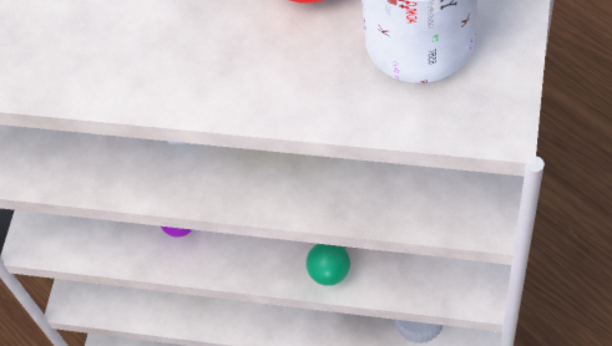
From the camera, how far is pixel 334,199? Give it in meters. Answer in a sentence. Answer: The image puts pixel 334,199 at a depth of 0.946 m.
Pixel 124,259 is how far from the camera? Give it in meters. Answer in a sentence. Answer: From the lens, pixel 124,259 is about 1.100 m away.
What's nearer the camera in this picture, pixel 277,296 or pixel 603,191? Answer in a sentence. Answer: For pixel 277,296 versus pixel 603,191, closer to the camera is pixel 277,296.
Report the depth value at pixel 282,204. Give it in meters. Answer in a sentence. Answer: The depth at pixel 282,204 is 0.949 m.
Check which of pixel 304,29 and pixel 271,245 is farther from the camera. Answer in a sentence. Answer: Between pixel 271,245 and pixel 304,29, the one that lies farther from the camera is pixel 271,245.
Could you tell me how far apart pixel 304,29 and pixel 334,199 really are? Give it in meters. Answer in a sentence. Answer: Between pixel 304,29 and pixel 334,199, the distance is 0.157 m.
